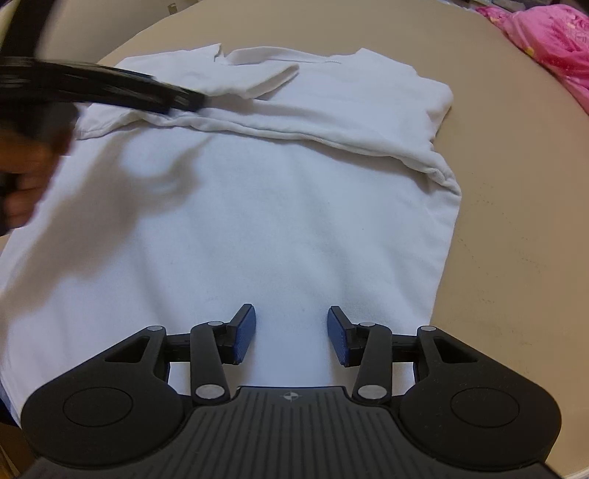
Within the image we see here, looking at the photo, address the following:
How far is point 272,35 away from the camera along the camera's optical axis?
30.6 cm

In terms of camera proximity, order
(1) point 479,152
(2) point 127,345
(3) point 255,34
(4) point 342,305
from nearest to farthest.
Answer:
(2) point 127,345
(4) point 342,305
(1) point 479,152
(3) point 255,34

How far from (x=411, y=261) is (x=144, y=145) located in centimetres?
21.4

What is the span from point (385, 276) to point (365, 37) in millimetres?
358

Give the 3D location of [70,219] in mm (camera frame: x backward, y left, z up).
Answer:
(-173, 183, 23)

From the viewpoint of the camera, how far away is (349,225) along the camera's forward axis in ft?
0.487

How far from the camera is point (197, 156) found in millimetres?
179

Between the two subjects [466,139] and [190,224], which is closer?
[190,224]

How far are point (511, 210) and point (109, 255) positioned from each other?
0.295 m

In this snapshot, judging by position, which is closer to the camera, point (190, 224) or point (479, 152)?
point (190, 224)

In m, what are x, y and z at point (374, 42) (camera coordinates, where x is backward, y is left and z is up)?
(-0.290, -0.113, 0.281)

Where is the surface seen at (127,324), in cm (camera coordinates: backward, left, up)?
(-13.6, 9.6, -4.5)

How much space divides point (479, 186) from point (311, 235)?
0.467ft

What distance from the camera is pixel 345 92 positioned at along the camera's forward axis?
0.193 metres

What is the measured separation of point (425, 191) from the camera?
0.499 feet

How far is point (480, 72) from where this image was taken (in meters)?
0.269

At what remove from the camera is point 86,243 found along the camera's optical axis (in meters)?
0.161

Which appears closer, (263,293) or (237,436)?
(237,436)

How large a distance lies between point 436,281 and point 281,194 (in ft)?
0.331

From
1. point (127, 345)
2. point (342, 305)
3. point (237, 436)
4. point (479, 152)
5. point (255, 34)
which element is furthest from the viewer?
point (255, 34)

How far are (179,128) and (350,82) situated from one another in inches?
5.78

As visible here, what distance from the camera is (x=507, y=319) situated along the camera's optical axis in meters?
0.129

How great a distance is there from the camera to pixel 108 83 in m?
0.121
